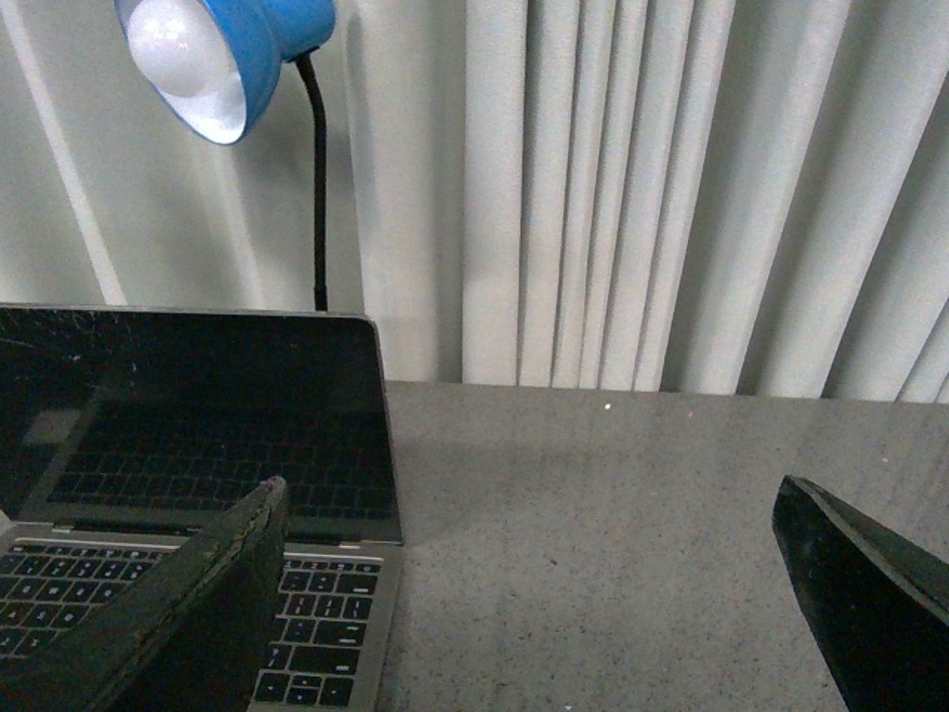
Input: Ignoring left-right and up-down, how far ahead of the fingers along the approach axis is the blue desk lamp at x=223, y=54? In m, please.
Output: Something like 0.325 meters.
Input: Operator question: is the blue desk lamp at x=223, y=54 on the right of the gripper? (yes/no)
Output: no
